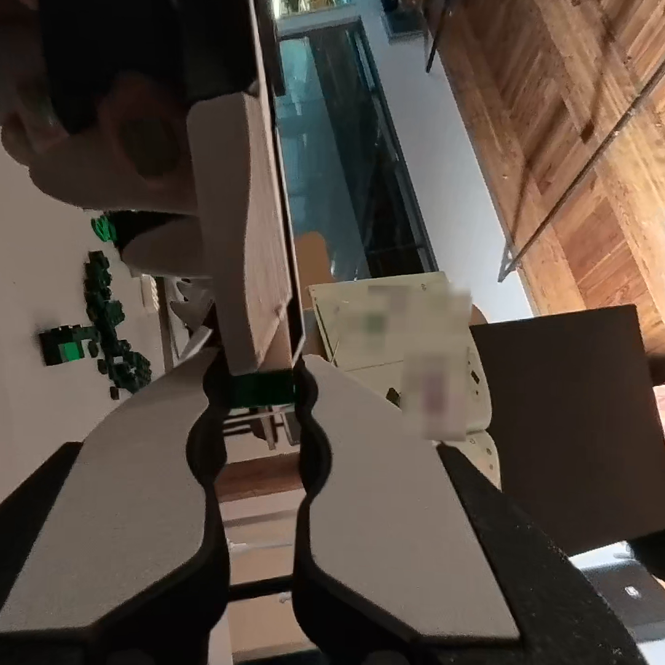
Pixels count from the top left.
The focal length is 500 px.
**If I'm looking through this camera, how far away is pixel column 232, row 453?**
~387.5 cm

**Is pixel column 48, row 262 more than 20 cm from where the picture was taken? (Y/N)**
Y

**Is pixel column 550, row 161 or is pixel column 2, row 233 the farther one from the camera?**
Pixel column 550, row 161

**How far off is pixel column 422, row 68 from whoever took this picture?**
~552.7 cm

